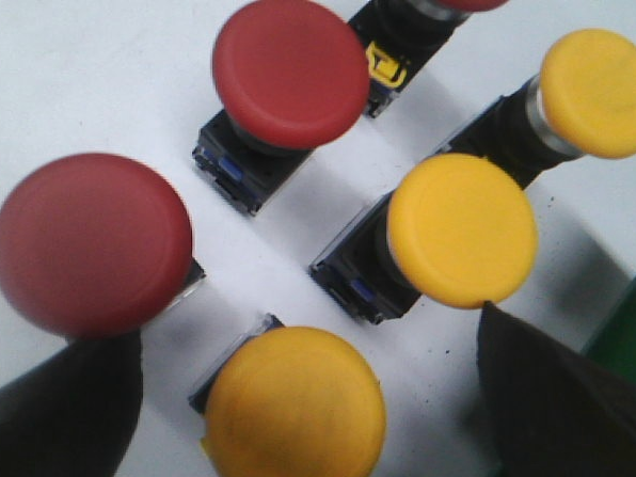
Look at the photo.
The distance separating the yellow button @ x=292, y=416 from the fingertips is 1 centimeter.
